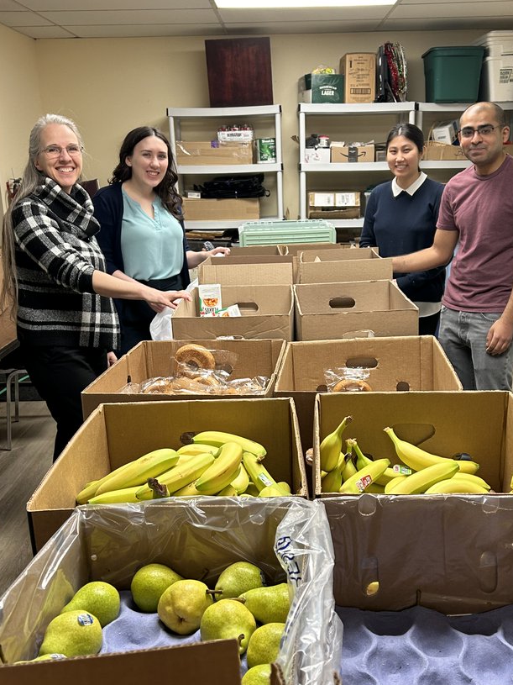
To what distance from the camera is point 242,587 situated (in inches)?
43.3

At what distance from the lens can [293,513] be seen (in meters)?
1.11

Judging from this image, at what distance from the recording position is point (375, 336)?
7.41ft

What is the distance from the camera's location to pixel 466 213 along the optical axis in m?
2.60

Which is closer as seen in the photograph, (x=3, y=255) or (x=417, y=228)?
(x=3, y=255)

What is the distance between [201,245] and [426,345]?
4067 millimetres

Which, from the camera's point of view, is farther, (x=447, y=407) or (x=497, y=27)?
(x=497, y=27)

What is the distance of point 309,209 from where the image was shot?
6231 millimetres

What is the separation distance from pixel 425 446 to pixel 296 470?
36cm

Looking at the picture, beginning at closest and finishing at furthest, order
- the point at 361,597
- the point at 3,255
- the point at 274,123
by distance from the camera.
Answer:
the point at 361,597 → the point at 3,255 → the point at 274,123

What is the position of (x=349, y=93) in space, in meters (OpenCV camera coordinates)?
(0.79, -2.10, 5.90)

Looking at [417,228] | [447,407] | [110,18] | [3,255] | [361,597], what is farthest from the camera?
[110,18]

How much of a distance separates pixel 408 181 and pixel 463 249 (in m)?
0.76

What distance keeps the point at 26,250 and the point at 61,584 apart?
1447mm

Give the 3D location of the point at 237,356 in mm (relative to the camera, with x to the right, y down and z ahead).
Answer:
(-59, 46, 2170)

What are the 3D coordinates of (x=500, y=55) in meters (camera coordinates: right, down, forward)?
(2.01, -2.35, 5.69)

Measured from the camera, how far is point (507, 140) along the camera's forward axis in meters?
2.70

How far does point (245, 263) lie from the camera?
323 centimetres

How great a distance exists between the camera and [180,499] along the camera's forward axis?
1196 mm

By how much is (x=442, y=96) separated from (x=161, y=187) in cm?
377

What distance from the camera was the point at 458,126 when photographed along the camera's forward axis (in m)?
6.14

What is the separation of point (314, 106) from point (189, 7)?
1.34 meters

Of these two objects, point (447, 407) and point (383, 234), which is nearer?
point (447, 407)
